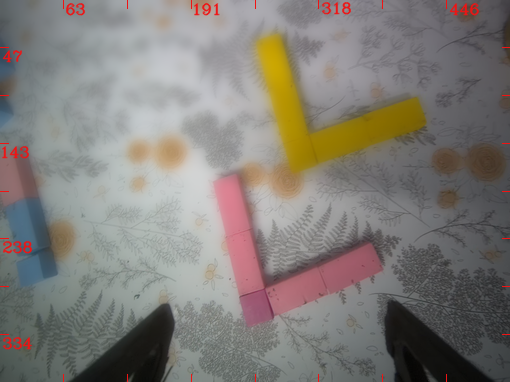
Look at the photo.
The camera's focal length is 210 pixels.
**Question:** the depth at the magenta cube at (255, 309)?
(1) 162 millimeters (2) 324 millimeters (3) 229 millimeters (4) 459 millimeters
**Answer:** 3

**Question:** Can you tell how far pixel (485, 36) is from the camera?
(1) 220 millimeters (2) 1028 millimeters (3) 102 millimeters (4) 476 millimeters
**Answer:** 1

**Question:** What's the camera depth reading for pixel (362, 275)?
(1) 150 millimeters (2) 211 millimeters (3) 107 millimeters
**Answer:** 2

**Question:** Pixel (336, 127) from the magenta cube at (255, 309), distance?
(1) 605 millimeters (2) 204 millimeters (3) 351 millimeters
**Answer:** 2

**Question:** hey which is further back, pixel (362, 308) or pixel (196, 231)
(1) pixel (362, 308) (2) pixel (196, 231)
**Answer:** 2

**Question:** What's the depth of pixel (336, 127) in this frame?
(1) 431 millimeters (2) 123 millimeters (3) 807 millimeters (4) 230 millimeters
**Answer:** 4

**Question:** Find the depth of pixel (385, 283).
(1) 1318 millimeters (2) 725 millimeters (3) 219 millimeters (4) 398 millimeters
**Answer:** 3

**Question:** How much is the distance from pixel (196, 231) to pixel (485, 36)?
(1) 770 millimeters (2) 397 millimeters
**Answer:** 2

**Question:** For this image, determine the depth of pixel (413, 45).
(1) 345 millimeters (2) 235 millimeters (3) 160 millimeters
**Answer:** 2

